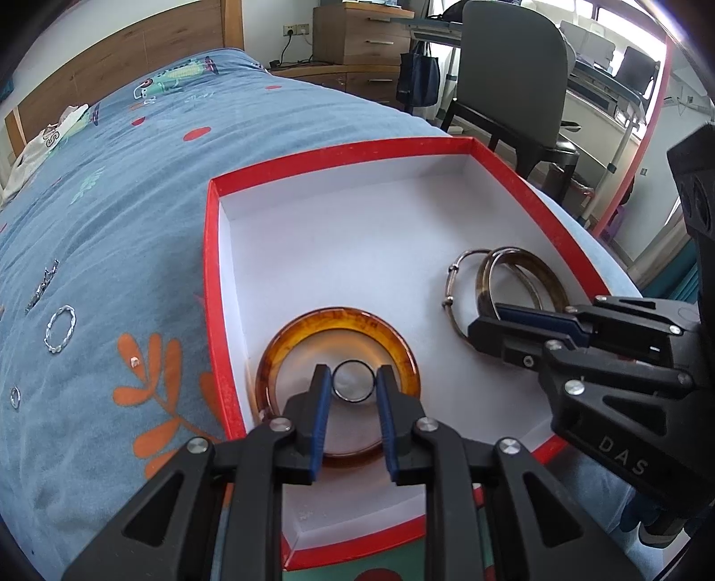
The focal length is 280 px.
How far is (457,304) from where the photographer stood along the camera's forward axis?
0.481 feet

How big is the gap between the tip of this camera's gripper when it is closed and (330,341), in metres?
0.019

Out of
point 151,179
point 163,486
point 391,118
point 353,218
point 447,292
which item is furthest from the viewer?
point 391,118

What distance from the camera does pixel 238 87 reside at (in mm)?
492

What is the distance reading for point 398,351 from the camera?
4.89 inches

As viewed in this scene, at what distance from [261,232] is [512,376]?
176 millimetres

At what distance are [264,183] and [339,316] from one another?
4.18 inches

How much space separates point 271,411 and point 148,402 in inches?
2.70

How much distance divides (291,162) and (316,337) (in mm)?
114

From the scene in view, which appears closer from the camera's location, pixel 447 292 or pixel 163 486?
pixel 163 486

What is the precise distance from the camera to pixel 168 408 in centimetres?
10.4

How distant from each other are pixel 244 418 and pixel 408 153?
0.198m

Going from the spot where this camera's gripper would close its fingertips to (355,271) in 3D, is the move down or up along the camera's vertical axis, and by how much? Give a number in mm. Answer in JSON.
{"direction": "up", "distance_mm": 52}

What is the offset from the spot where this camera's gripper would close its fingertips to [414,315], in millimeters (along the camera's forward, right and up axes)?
(13, 32, 27)

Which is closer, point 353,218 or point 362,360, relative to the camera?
point 362,360

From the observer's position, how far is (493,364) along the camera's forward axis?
13.0 centimetres

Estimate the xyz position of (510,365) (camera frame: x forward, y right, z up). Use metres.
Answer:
(0.129, 0.085, -0.035)

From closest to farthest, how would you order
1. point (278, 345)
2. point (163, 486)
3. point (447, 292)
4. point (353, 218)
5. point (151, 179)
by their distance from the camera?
point (163, 486), point (278, 345), point (447, 292), point (353, 218), point (151, 179)

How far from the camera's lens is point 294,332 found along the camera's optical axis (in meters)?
0.127

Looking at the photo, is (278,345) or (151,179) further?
(151,179)

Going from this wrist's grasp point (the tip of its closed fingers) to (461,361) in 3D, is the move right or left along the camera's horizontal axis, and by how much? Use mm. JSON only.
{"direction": "right", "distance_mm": 56}

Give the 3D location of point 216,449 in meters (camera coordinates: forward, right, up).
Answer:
(0.068, -0.042, -0.046)

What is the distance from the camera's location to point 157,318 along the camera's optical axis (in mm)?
130

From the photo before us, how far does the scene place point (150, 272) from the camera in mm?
148

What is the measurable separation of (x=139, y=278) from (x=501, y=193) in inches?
10.63

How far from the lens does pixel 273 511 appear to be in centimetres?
4.7

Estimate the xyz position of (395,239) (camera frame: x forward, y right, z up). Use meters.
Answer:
(0.172, 0.027, 0.039)
